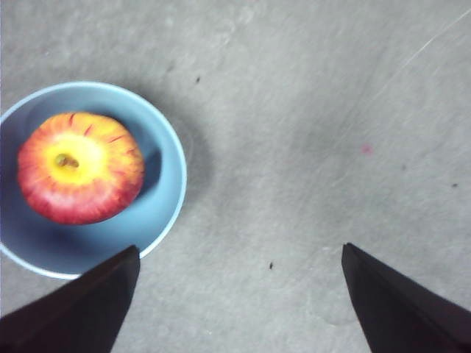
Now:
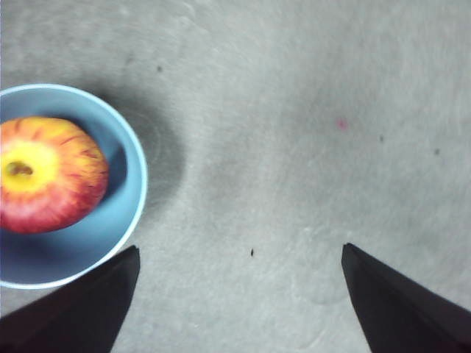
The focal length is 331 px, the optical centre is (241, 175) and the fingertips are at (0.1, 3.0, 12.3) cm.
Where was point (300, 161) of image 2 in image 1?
[324, 181]
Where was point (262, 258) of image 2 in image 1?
[280, 272]
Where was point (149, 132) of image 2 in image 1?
[184, 138]
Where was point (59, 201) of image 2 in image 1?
[103, 195]
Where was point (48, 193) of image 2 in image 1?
[93, 187]
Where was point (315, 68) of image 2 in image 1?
[345, 94]
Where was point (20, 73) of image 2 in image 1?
[65, 70]
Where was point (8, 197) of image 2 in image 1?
[54, 187]
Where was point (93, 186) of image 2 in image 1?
[134, 184]
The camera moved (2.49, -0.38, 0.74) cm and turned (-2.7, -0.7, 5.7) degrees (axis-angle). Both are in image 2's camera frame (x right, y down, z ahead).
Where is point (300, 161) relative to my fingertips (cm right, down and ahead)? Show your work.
Match in image 1: (324, 181)
Lens distortion: small
Without the rotation = (324, 181) rotated by (2.7, 0.7, -5.7) degrees = (328, 157)
Shift in x = 328 − 300 = 28 px
Pixels from centre = 328 − 241 = 87 px
Depth = (focal length × move right − pixels from centre × move ahead) ÷ shift = (331 × 2.49 − 87 × 0.74) ÷ 28 = (824.19 − 64.38) ÷ 28 = 759.81 ÷ 28 = 27.1 cm
Right of the camera = (x − centre x) × depth ÷ focal length = (300 − 241) × 27.1 ÷ 331 = 4.8 cm
Down from the camera = (y − centre y) × depth ÷ focal length = (161 − 175) × 27.1 ÷ 331 = -1.1 cm
From the fingertips = (right, down, depth) − fingertips = (4.8, -1.1, 27.1) − (0.1, 3.0, 12.3) = (4.7, -4.1, 14.8) cm
Between the fingers? no
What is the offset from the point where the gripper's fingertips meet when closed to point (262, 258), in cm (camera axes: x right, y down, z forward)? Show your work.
Match in image 1: (280, 272)
Lens distortion: small
Without the rotation = (280, 272) rotated by (2.7, 0.7, -5.7) degrees = (292, 251)
Shift in x = 292 − 262 = 30 px
Pixels from centre = 292 − 241 = 51 px
Depth = (focal length × move right − pixels from centre × move ahead) ÷ shift = (331 × 2.49 − 51 × 0.74) ÷ 30 = (824.19 − 37.74) ÷ 30 = 786.45 ÷ 30 = 26.2 cm
Right of the camera = (x − centre x) × depth ÷ focal length = (262 − 241) × 26.2 ÷ 331 = 1.7 cm
Down from the camera = (y − centre y) × depth ÷ focal length = (258 − 175) × 26.2 ÷ 331 = 6.6 cm
From the fingertips = (right, down, depth) − fingertips = (1.7, 6.6, 26.2) − (0.1, 3.0, 12.3) = (1.6, 3.6, 13.9) cm
Between the fingers? no
